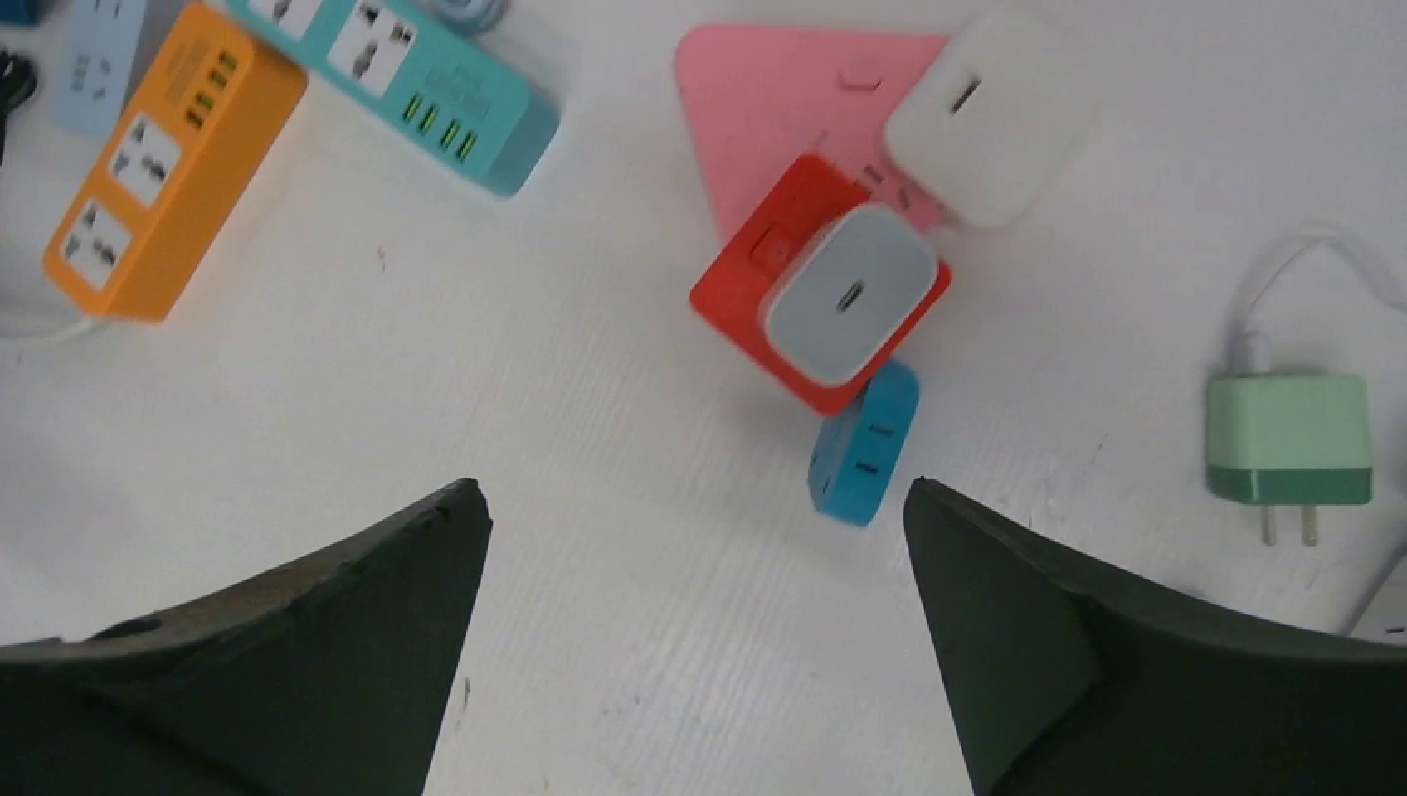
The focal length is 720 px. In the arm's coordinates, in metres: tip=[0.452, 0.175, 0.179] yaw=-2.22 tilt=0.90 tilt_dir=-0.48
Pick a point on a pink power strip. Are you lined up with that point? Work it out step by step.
Pink power strip: at (793, 92)
Where the gripper would land, going straight down: (782, 446)
Error right in the picture ≈ 0.009 m
Error up in the picture ≈ 0.134 m
Picture right, in the arm's axes = (cos(yaw), sin(yaw)) = (cos(-2.22), sin(-2.22)) = (-0.605, -0.797)
Picture up, in the arm's axes = (-sin(yaw), cos(yaw)) = (0.797, -0.605)
Move = error right · picture right + error up · picture up = 0.009 · (-0.605, -0.797) + 0.134 · (0.797, -0.605) = (0.101, -0.088) m
Goal = tip + move = (0.452, 0.175) + (0.101, -0.088) = (0.553, 0.087) m
Distance to move = √(0.101² + (-0.088)²) = 0.134 m
Lined up (within 0.02 m)? 0.134 ≥ 0.02, so no
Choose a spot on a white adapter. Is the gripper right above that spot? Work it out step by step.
White adapter: at (989, 123)
Where the gripper would land, going straight down: (782, 446)
Error right in the picture ≈ 0.076 m
Error up in the picture ≈ 0.113 m
Picture right, in the arm's axes = (cos(yaw), sin(yaw)) = (cos(-2.22), sin(-2.22)) = (-0.605, -0.797)
Picture up, in the arm's axes = (-sin(yaw), cos(yaw)) = (0.797, -0.605)
Move = error right · picture right + error up · picture up = 0.076 · (-0.605, -0.797) + 0.113 · (0.797, -0.605) = (0.044, -0.129) m
Goal = tip + move = (0.452, 0.175) + (0.044, -0.129) = (0.496, 0.046) m
Distance to move = √(0.044² + (-0.129)²) = 0.136 m
Lined up (within 0.02 m)? 0.136 ≥ 0.02, so no
